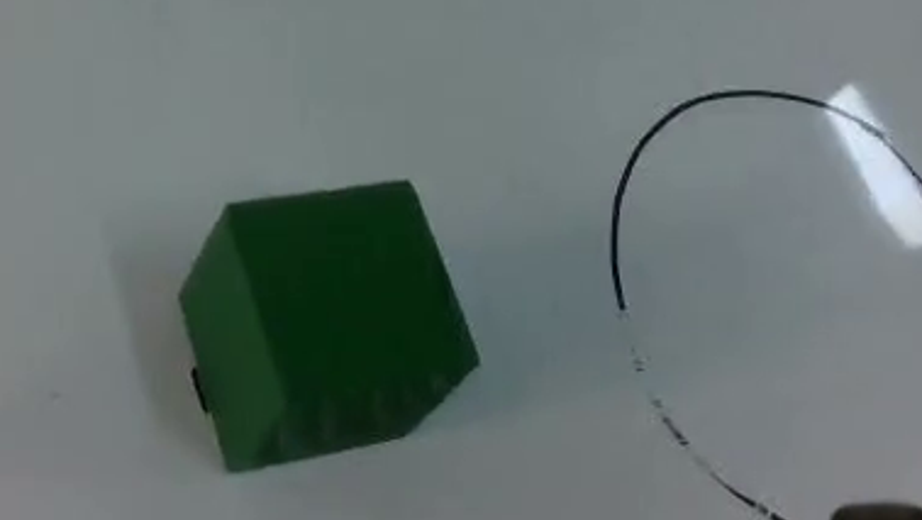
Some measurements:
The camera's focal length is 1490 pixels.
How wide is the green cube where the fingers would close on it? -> 66 mm
